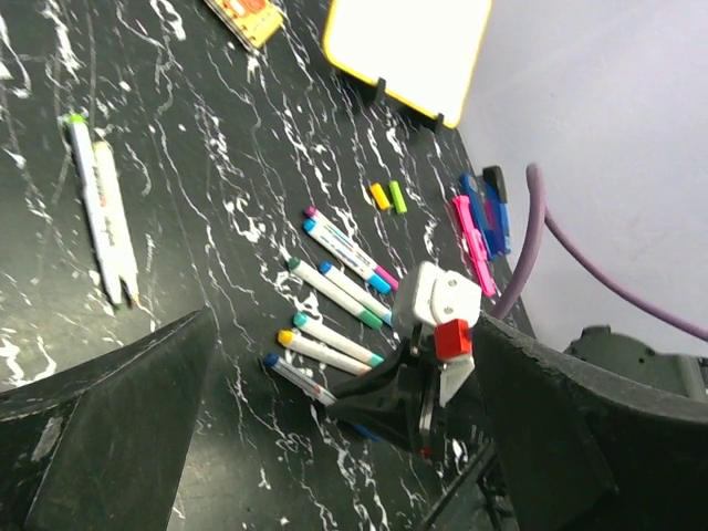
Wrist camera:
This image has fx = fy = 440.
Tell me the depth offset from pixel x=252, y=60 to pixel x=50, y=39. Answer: About -5.6 in.
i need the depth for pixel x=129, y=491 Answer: It's about 3.7 in away.
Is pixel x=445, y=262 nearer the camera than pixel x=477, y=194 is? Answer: yes
